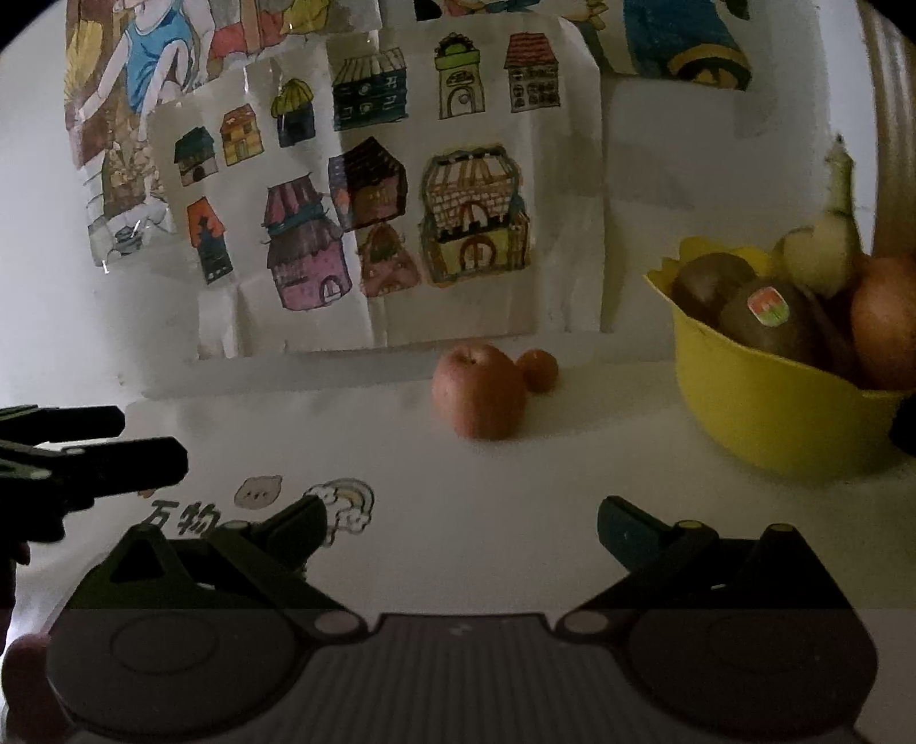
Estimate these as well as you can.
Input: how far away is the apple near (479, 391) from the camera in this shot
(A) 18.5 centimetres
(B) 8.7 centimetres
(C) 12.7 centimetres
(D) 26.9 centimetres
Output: (D) 26.9 centimetres
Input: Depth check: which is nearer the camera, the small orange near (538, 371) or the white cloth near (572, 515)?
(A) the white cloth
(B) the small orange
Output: (A) the white cloth
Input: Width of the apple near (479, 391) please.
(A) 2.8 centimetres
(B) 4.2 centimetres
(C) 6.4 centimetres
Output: (C) 6.4 centimetres
